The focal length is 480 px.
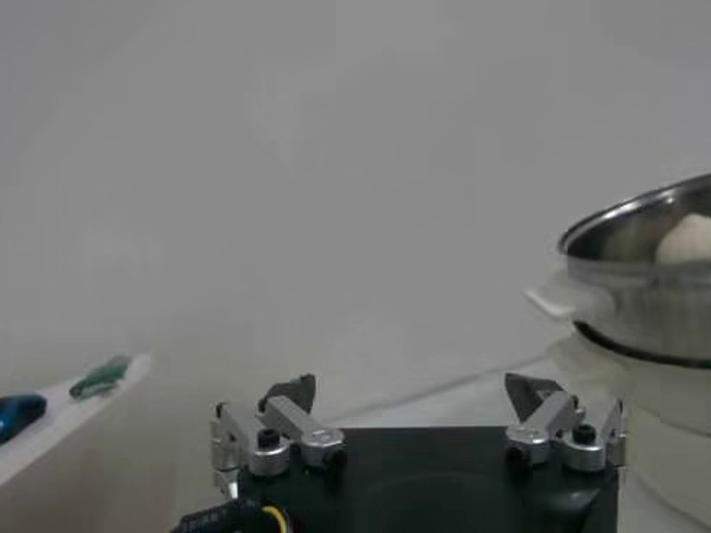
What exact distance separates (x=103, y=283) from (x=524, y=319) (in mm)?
594

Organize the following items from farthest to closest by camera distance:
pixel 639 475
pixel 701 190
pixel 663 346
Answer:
pixel 701 190, pixel 639 475, pixel 663 346

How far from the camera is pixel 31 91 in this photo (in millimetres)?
616

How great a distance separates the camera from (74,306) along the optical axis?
0.67m

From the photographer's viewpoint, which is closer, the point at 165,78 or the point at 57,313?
the point at 165,78

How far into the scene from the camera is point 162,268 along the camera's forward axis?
0.66m

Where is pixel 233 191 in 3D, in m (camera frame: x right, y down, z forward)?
(-0.160, -0.099, 0.644)

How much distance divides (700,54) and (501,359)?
19.60 inches

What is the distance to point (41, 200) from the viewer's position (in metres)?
0.64

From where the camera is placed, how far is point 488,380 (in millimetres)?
688

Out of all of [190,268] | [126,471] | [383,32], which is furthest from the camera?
[126,471]

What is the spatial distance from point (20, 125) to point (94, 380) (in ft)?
1.11

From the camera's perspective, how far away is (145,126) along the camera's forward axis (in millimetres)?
626

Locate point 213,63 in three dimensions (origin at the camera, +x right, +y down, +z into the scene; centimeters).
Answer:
(-17.8, -25.6, 61.2)

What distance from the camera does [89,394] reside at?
538 mm

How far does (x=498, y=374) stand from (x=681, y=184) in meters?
0.35

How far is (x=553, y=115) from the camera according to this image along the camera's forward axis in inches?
24.71

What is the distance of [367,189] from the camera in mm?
646

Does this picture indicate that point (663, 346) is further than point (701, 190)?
No

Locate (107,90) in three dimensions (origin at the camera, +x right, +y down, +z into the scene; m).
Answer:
(-0.310, -0.220, 0.617)

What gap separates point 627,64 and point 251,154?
516 millimetres

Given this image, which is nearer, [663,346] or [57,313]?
[663,346]

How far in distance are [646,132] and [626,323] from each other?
1.403 feet
